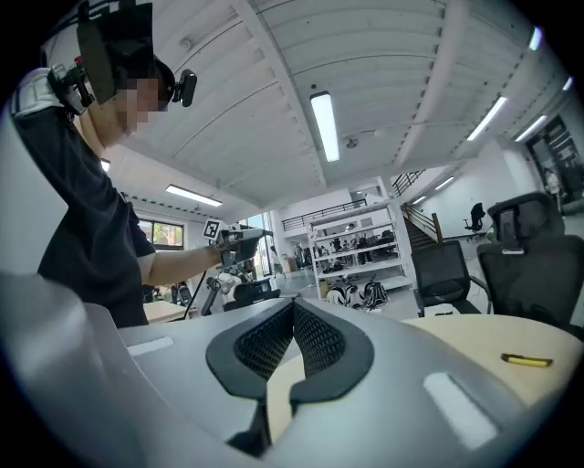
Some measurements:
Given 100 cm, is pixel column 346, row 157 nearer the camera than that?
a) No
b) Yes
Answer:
a
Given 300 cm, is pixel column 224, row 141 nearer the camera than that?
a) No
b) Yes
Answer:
b
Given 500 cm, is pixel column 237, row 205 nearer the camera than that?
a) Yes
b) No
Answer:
a
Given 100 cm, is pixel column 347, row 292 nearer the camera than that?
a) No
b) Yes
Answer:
a
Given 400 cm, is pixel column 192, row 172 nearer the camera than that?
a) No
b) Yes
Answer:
b
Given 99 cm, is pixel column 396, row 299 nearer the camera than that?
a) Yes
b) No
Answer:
b
